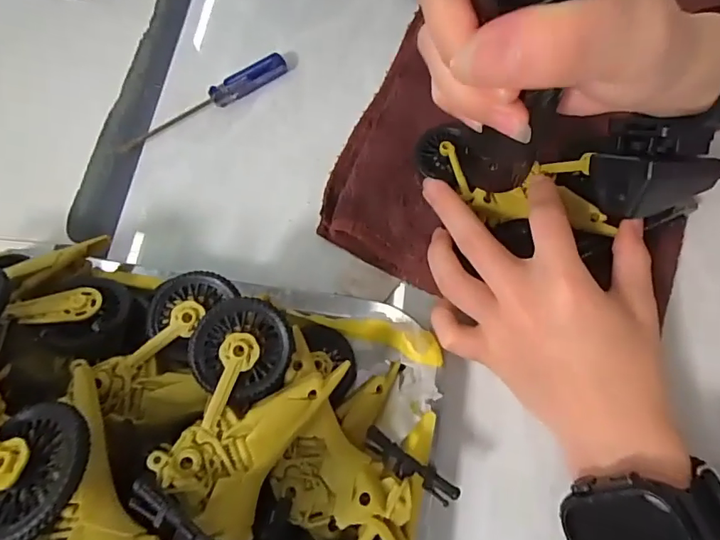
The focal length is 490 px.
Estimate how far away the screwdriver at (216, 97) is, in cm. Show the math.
Edges: (120, 151), (289, 58)
True span across the view ≈ 12.5 cm
Apparent span = sqrt((289 - 120)^2 + (151 - 58)^2) = 193 px
Depth = focal length * true span / apparent span = 490 * 12.5 / 193 = 31.7 cm
